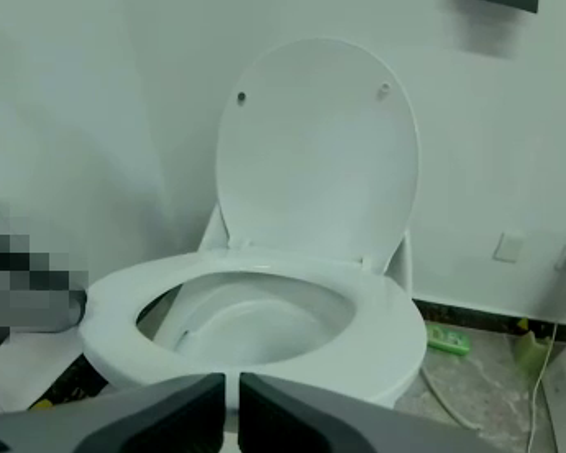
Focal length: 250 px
[request] Pixel (89, 76) is how far from the camera? Roughly is fine.
[reply] approx. 58 centimeters
[request] How much greater is the camera distance to pixel (82, 192) than to pixel (309, 118)? Roughly is fine.
[reply] approx. 21 centimeters
[request] For this image, determine the depth of pixel (365, 45). Roughly is fine.
[reply] approx. 58 centimeters
[request] Pixel (429, 361) farther than pixel (374, 45) by? Roughly is fine.
[reply] approx. 15 centimeters
[request] How much distance separates the camera from pixel (84, 127)? Roughly is fine.
[reply] approx. 61 centimeters
